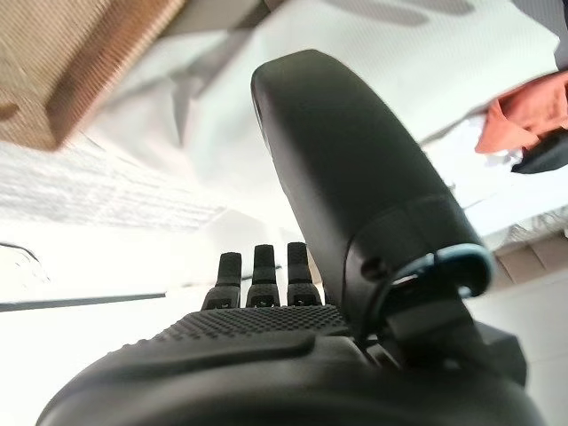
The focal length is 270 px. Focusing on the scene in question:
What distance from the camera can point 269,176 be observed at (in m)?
0.429

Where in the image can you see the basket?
[81,62]
